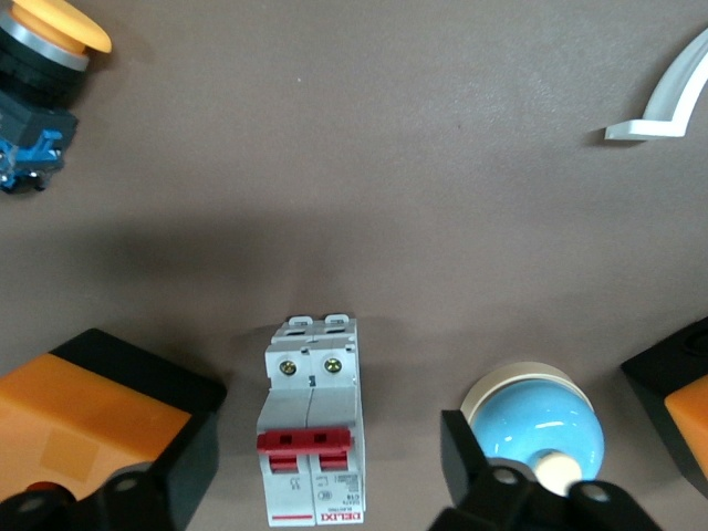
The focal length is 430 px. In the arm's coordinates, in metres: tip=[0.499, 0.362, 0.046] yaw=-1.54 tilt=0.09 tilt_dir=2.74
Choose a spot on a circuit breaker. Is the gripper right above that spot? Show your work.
Circuit breaker: pixel (313, 433)
Going straight down, the gripper lands at: (328, 423)
Offset right in the image ≈ -0.004 m
Offset up in the image ≈ 0.007 m (measured parallel to the ground, though from here the point appears below the landing spot)
Image right, in the arm's axes = (cos(yaw), sin(yaw)) = (cos(-1.54), sin(-1.54)) = (0.031, -1.000)
Image up, in the arm's axes = (-sin(yaw), cos(yaw)) = (1.000, 0.031)
Move = offset right × image right + offset up × image up = -0.004 × (0.031, -1.000) + 0.007 × (1.000, 0.031) = (0.007, 0.004) m
New position = tip + move = (0.499, 0.362) + (0.007, 0.004) = (0.506, 0.366) m
Length of the move = √(0.007² + 0.004²) = 0.008 m
Lined up (within 0.02 m)? 0.008 < 0.02, so yes
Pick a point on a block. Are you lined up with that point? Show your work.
Block: pixel (313, 492)
Going straight down, the gripper lands at: (328, 423)
Offset right in the image ≈ -0.005 m
Offset up in the image ≈ -0.019 m
Image right, in the arm's axes = (cos(yaw), sin(yaw)) = (cos(-1.54), sin(-1.54)) = (0.031, -1.000)
Image up, in the arm's axes = (-sin(yaw), cos(yaw)) = (1.000, 0.031)
Move = offset right × image right + offset up × image up = -0.005 × (0.031, -1.000) + (-0.019) × (1.000, 0.031) = (-0.019, 0.004) m
New position = tip + move = (0.499, 0.362) + (-0.019, 0.004) = (0.480, 0.366) m
Length of the move = √((-0.019)² + 0.004²) = 0.019 m
Lined up (within 0.02 m)? 0.019 < 0.02, so yes
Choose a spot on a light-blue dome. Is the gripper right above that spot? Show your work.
Light-blue dome: pixel (531, 415)
Going straight down, the gripper lands at: (328, 423)
Offset right in the image ≈ 0.085 m
Offset up in the image ≈ -0.009 m
Image right, in the arm's axes = (cos(yaw), sin(yaw)) = (cos(-1.54), sin(-1.54)) = (0.031, -1.000)
Image up, in the arm's axes = (-sin(yaw), cos(yaw)) = (1.000, 0.031)
Move = offset right × image right + offset up × image up = 0.085 × (0.031, -1.000) + (-0.009) × (1.000, 0.031) = (-0.006, -0.085) m
New position = tip + move = (0.499, 0.362) + (-0.006, -0.085) = (0.493, 0.277) m
Length of the move = √((-0.006)² + (-0.085)²) = 0.085 m
Lined up (within 0.02 m)? 0.085 ≥ 0.02, so no
